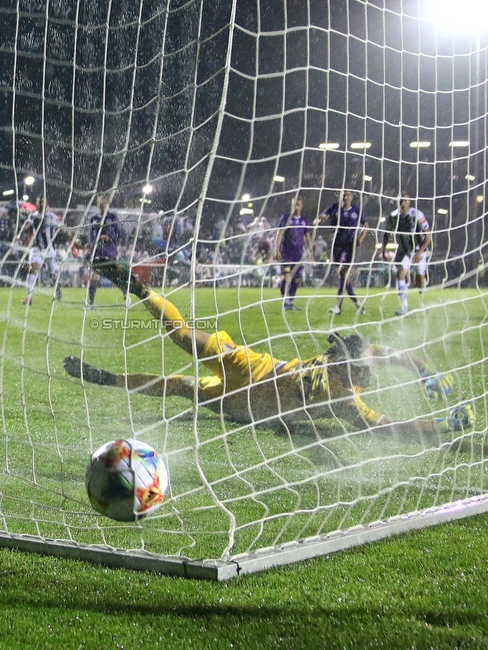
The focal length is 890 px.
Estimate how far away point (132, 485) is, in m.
2.849
